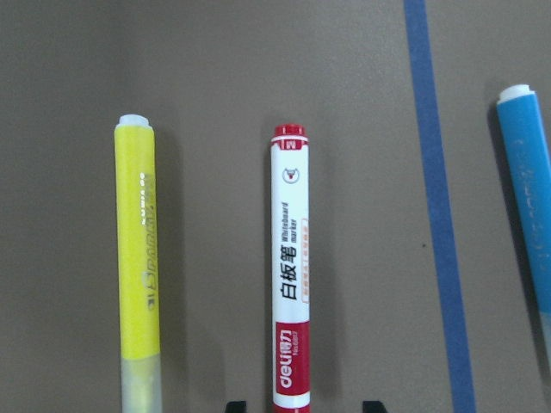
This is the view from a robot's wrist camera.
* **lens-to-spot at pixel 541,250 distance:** 166 millimeters
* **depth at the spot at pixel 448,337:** 173 millimeters
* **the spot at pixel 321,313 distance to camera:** 173 millimeters
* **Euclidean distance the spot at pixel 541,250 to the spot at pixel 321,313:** 95 millimeters
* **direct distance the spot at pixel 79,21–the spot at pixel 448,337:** 213 millimeters
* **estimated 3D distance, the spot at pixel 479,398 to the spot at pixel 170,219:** 155 millimeters
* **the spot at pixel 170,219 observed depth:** 173 millimeters
